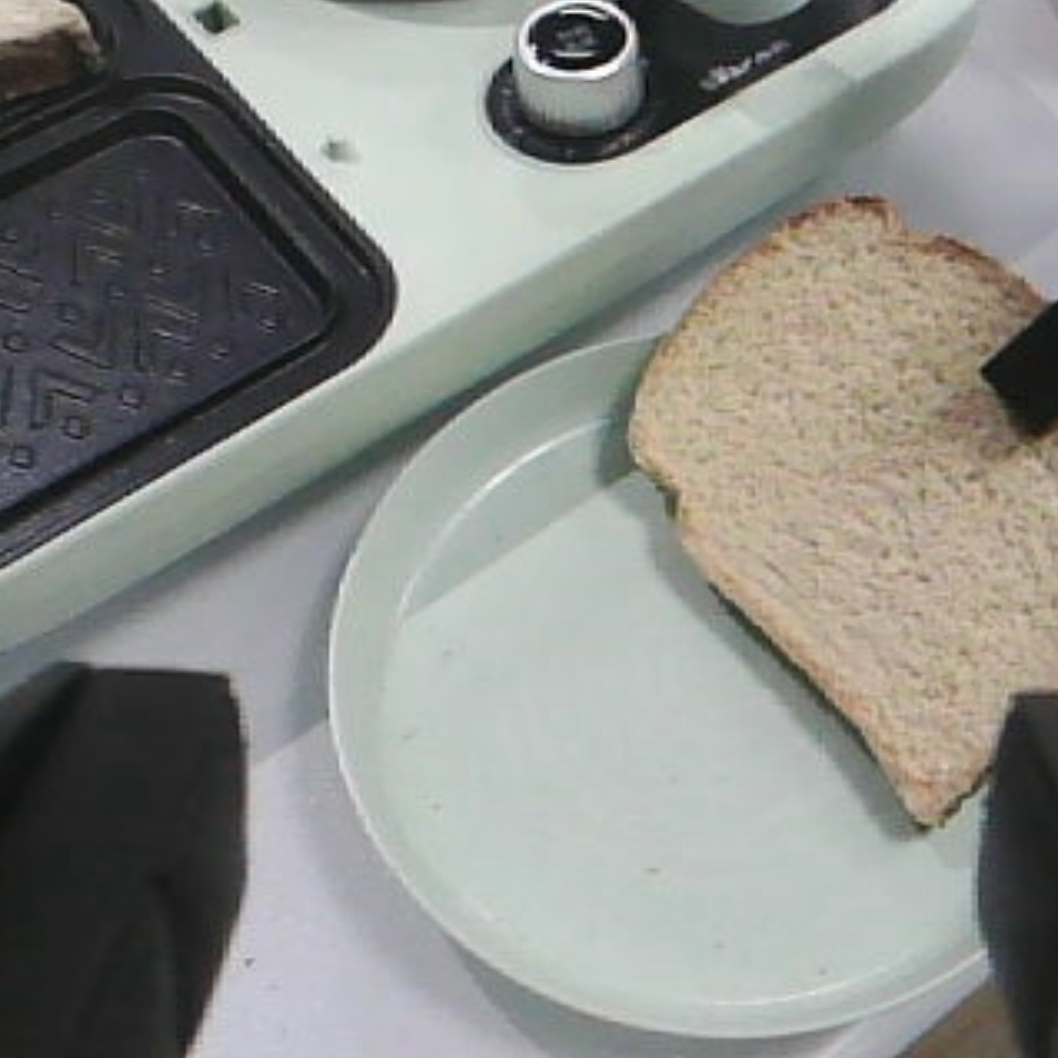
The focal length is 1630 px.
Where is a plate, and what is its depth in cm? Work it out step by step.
Pixel: (597, 776)
Edges: (416, 457), (816, 1025)
Apparent size = sqrt((816 - 416)^2 + (1025 - 457)^2) = 695 px
True size ≈ 16.6 cm
Depth = focal length * true size / apparent size = 1630 * 16.6 / 695 = 38.9 cm
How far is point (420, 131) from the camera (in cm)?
43.2
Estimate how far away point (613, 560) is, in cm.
41.5
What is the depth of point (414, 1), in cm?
46.3
